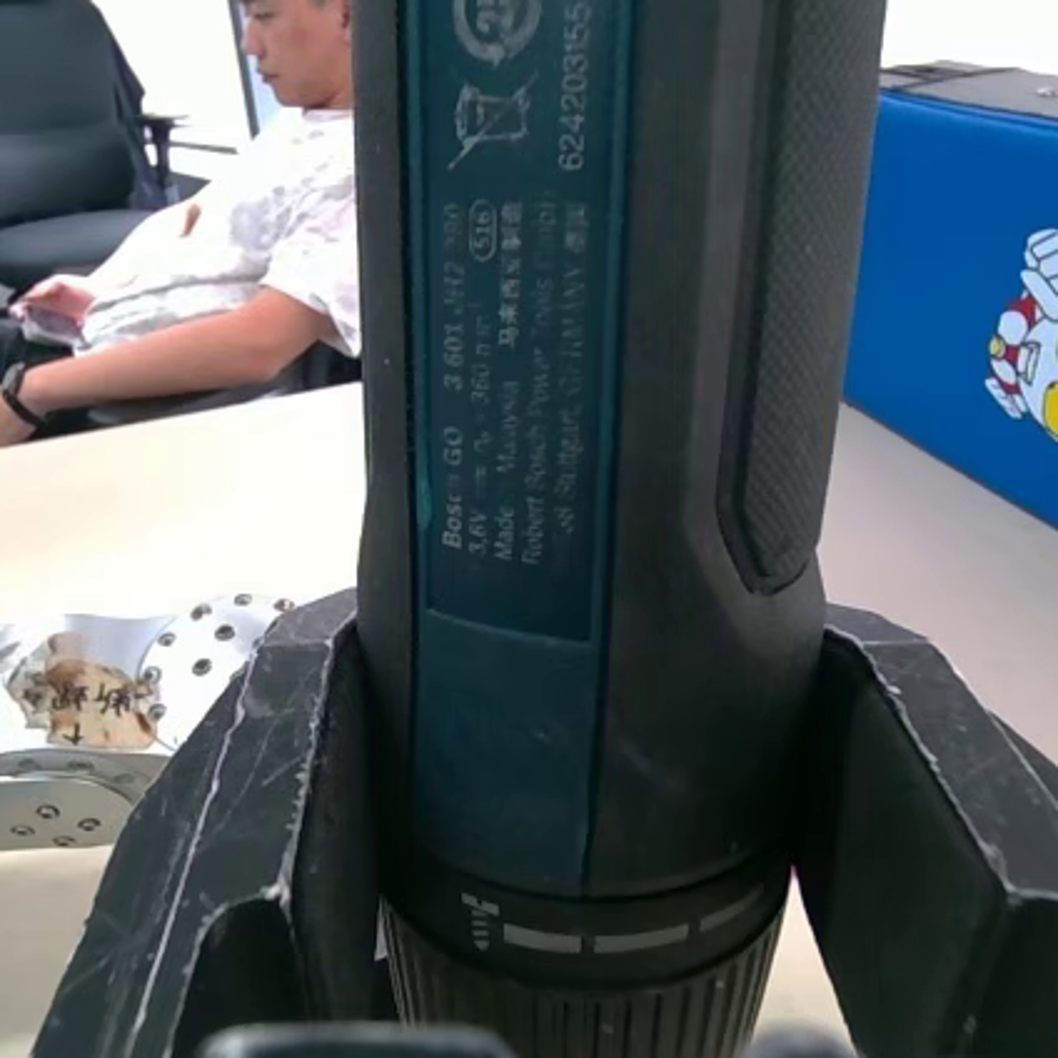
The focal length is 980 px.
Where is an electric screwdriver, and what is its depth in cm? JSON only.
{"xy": [612, 253], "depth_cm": 5.8}
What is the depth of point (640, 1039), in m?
0.08
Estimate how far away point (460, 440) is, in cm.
6.3
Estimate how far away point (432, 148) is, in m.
0.06
